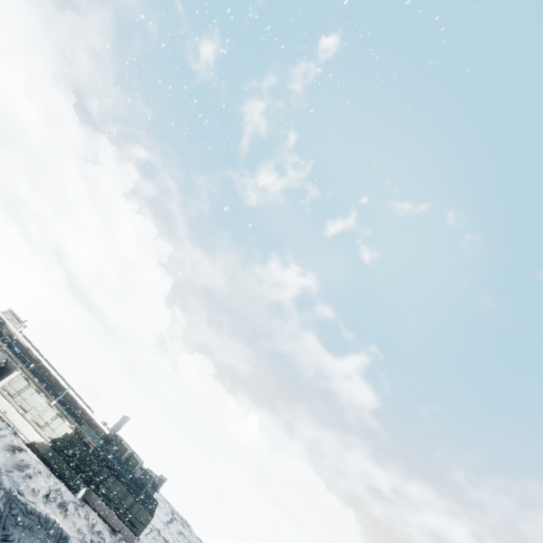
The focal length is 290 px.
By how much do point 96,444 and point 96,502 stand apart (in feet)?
14.7

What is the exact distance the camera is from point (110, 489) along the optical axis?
26.3 metres

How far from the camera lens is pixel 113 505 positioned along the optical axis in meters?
26.1

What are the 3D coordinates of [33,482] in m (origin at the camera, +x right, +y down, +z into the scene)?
(-16.36, 14.45, 19.76)

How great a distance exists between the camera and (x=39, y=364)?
27.7 m

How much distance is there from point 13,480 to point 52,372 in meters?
12.1

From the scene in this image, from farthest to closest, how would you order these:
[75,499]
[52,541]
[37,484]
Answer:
[75,499] → [37,484] → [52,541]

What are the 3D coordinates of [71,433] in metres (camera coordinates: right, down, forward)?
(-17.92, 14.46, 25.74)

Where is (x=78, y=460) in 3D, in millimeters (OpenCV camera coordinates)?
(-17095, 16635, 25532)

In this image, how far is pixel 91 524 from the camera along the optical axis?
2246cm

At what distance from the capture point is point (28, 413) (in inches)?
963

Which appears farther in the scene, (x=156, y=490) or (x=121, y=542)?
(x=156, y=490)

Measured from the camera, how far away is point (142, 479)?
30.0 m

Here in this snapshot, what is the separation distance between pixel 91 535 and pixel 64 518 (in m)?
3.11

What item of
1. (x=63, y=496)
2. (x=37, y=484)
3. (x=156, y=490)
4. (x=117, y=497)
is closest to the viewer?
(x=37, y=484)

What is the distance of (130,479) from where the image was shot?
1101 inches

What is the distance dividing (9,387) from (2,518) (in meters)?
17.1

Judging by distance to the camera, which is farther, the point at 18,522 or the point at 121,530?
the point at 121,530

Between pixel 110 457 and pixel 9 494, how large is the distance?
1659 centimetres

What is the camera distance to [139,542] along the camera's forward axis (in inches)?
1128

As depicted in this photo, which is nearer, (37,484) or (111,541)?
(37,484)

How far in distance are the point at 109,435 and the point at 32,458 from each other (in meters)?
7.88

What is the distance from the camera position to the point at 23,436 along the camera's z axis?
2390 cm
